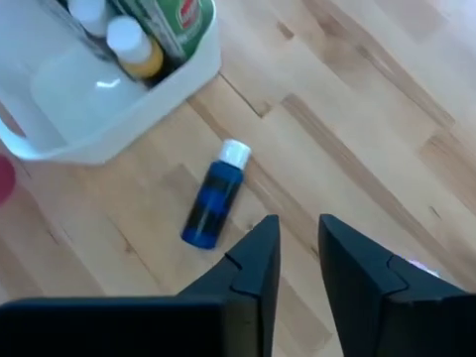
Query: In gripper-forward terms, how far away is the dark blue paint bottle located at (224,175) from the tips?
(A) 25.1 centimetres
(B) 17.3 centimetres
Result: (B)
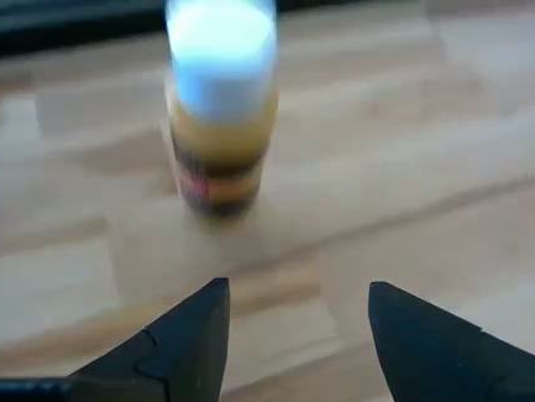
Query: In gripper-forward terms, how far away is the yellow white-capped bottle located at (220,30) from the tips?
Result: 1.0 centimetres
